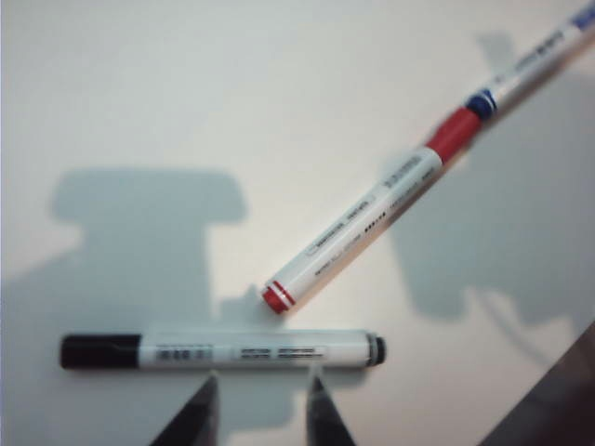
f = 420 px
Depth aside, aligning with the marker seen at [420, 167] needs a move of 0.067 metres right and 0.000 metres up.
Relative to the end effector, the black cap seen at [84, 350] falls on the left.
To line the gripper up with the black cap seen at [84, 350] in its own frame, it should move 0.084 metres left and 0.053 metres down.
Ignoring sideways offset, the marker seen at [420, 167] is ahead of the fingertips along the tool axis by 0.138 metres.
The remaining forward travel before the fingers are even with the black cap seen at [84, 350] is 0.064 metres.
